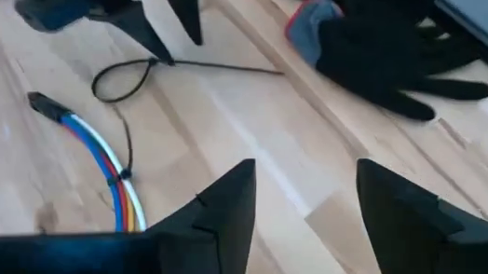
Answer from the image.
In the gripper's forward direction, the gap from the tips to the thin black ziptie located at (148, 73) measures 209 mm.
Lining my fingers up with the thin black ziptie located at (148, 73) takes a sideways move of 151 mm left.
